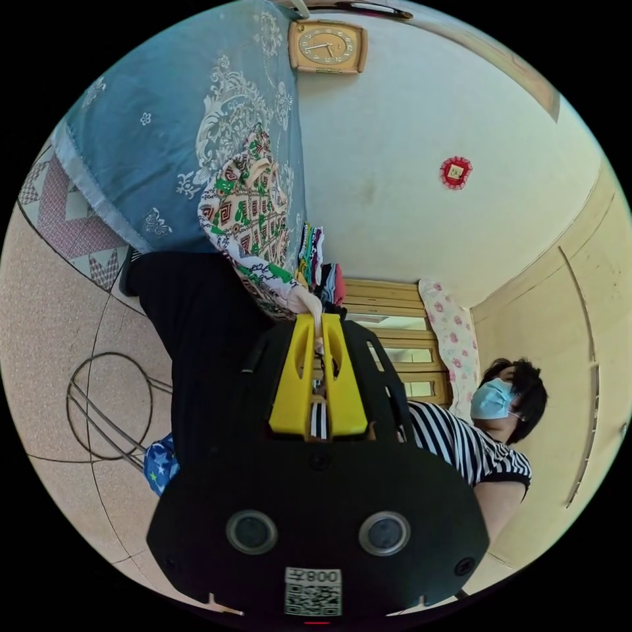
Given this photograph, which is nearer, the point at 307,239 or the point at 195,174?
the point at 195,174

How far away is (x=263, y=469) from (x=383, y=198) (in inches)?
66.26

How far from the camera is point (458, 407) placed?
5.054 ft

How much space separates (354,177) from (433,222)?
0.85 metres

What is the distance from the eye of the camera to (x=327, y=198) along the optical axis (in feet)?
4.31

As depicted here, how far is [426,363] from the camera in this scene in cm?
192.8

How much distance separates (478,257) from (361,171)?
175.0cm

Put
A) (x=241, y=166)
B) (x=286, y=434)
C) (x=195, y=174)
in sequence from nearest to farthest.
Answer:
(x=286, y=434), (x=195, y=174), (x=241, y=166)

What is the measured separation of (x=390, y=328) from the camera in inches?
82.56

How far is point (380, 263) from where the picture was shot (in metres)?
2.04

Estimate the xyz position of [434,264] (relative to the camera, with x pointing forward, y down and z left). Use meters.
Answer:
(1.929, -0.680, -1.418)

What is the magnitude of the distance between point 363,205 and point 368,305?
115.0 cm

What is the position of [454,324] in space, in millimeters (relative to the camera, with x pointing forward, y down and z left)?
(2002, 52, -1757)

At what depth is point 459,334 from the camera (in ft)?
6.39

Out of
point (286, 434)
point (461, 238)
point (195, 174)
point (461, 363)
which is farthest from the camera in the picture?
point (461, 363)

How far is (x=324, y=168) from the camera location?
3.490ft

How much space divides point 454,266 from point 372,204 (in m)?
1.41

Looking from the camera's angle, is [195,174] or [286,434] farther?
[195,174]

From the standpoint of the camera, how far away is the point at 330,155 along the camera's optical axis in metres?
0.96

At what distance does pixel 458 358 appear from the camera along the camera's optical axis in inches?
70.43

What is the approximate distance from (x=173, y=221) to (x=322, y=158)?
46.34 inches

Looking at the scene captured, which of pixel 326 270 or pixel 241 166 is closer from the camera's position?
pixel 241 166

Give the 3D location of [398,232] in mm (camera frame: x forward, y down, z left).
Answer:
(1575, -853, -777)
